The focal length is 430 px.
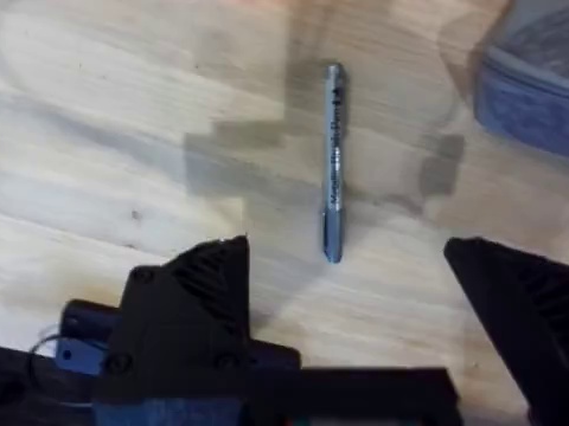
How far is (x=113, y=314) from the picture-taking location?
33.2 cm

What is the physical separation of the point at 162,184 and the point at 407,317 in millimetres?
228

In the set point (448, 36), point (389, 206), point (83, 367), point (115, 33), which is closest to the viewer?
point (115, 33)

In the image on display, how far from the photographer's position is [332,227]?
0.312m

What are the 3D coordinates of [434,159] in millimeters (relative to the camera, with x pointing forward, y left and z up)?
(306, -102, 37)

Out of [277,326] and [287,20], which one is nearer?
[287,20]

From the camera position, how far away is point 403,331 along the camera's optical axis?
1.235 feet

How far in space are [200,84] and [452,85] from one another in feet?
0.523

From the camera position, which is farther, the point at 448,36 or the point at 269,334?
the point at 269,334

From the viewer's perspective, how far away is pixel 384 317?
36.7 centimetres

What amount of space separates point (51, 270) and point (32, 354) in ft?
0.295

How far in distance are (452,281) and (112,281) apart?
10.59 inches

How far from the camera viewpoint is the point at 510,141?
30.5 cm

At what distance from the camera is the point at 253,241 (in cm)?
32.3

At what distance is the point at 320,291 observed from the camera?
0.349 metres

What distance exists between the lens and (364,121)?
0.289 m

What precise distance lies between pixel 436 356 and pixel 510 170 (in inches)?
6.95

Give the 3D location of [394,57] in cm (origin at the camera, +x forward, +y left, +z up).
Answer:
(27.3, -6.7, 9.6)

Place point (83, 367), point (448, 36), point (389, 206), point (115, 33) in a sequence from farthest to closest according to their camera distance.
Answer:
point (83, 367), point (389, 206), point (448, 36), point (115, 33)

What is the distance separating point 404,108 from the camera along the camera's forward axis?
0.288 m

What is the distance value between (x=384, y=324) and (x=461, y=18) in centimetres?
23.5

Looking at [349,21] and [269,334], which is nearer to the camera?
[349,21]

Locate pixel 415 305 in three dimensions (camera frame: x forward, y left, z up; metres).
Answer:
(0.364, -0.107, -0.077)
